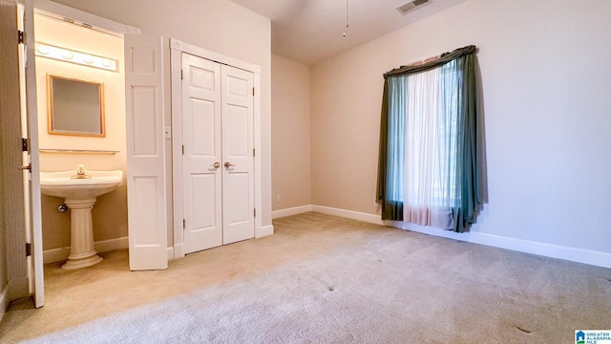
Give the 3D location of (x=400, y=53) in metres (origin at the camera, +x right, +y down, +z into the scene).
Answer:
(1.48, -1.85, 3.95)

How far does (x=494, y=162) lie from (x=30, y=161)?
4.47 metres

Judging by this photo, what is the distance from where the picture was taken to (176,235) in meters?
2.82

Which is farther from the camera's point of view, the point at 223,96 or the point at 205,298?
the point at 223,96

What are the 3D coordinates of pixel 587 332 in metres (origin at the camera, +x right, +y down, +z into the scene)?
(1.71, 0.97, 1.54)

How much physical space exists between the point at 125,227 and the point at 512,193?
4.72m

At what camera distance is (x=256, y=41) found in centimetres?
354

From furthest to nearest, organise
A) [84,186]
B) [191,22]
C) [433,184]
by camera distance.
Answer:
1. [433,184]
2. [191,22]
3. [84,186]

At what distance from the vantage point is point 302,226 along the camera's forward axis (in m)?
4.16

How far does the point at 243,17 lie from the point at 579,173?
4.25 meters

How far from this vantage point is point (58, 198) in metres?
2.77

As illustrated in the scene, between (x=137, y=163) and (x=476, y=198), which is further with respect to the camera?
(x=476, y=198)

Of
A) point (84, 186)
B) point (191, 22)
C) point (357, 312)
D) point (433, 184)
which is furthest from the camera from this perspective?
point (433, 184)

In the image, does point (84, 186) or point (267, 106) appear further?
point (267, 106)

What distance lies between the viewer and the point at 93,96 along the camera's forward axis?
3053mm

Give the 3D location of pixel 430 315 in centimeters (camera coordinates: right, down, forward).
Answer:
(84, 97, 172)

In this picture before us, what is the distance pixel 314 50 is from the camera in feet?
15.4

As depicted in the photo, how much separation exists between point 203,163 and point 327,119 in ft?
9.31

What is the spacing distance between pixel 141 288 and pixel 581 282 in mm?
3734

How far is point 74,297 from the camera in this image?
195 cm

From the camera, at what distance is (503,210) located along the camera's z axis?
3080 millimetres

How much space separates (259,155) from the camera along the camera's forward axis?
361cm

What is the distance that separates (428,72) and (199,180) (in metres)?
3.41
